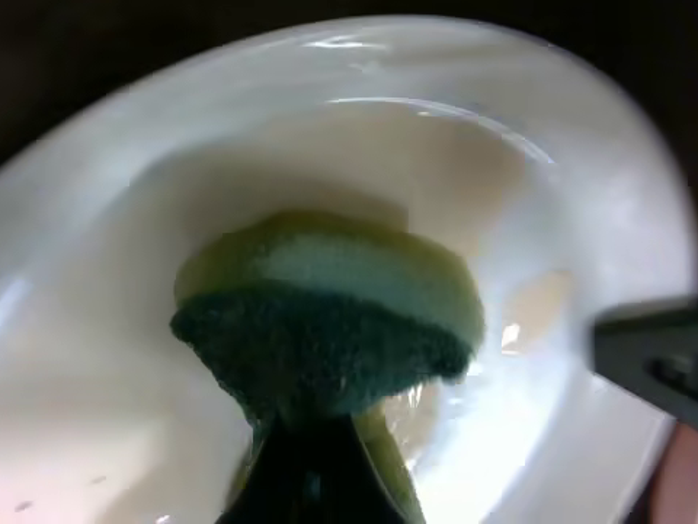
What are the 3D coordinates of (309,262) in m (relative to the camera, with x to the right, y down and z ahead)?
(-0.008, 0.000, 0.088)

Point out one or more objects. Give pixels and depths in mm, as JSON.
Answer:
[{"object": "yellow-green sponge", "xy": [330, 315], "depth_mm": 87}]

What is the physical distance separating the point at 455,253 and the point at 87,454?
93mm

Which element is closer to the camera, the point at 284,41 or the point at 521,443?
the point at 284,41

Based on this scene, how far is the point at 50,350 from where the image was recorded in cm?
8.5

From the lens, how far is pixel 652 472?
20.2 centimetres

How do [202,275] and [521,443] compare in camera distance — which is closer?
[202,275]

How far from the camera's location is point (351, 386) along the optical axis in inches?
3.45

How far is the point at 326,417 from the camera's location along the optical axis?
0.278 feet

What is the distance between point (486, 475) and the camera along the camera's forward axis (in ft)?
0.497

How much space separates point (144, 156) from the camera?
8.0 centimetres

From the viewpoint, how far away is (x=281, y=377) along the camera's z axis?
0.086 metres

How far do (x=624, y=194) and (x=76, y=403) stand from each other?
14.7 centimetres

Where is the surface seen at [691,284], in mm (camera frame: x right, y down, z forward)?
(115, 8, 165)

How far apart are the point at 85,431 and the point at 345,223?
6.9 cm

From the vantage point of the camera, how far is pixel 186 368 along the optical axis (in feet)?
0.321

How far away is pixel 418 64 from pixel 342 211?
32 millimetres

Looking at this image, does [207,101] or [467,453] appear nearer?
[207,101]
